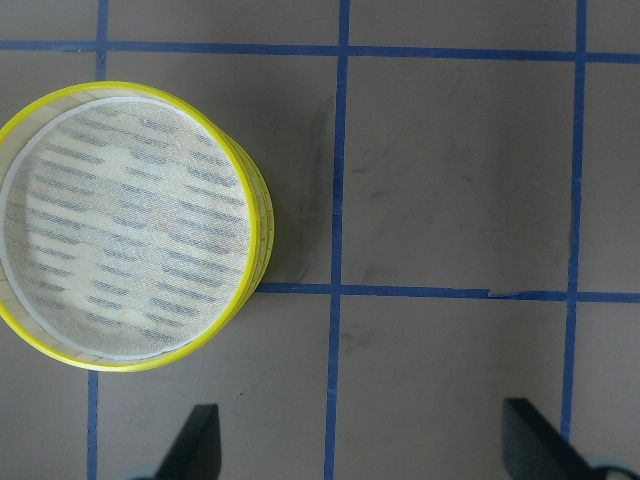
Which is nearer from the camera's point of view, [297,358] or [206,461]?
[206,461]

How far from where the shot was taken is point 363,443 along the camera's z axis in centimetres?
47.0

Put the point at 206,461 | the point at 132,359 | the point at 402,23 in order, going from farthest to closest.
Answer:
the point at 402,23, the point at 132,359, the point at 206,461

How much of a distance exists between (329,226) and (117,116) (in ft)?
0.701

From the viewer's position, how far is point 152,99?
0.374 m

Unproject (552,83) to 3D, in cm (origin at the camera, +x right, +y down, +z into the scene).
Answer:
(22.6, -15.3, 46.0)

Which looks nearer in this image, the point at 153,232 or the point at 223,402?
the point at 153,232

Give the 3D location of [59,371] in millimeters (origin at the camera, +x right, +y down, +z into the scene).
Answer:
(-272, 137, 470)

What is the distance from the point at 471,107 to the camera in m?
0.461

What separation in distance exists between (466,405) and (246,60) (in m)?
0.413

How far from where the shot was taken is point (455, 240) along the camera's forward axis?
1.525 ft

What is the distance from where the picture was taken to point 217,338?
18.45 inches

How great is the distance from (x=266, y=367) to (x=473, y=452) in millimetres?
228

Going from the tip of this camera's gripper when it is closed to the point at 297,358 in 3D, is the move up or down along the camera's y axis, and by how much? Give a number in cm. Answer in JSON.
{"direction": "down", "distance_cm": 6.3}

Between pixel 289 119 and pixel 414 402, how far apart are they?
1.025ft

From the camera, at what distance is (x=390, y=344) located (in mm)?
468

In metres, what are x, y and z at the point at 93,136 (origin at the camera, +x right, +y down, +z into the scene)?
(-0.190, -0.082, 0.377)

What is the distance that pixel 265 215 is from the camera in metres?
0.395

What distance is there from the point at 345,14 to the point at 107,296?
34.5cm

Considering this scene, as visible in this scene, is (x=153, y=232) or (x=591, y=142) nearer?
(x=153, y=232)

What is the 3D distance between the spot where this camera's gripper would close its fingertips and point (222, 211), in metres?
0.252

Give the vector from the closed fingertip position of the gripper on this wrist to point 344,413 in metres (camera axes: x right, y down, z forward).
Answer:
(0.008, 0.119, 0.310)

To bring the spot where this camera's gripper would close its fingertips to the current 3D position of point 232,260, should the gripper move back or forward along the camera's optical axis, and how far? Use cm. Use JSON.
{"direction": "forward", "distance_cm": 21.8}

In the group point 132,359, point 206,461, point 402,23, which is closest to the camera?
point 206,461

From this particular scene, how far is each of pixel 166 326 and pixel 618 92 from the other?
48.3cm

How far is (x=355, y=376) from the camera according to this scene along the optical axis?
469 mm

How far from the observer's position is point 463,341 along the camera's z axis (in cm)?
46.7
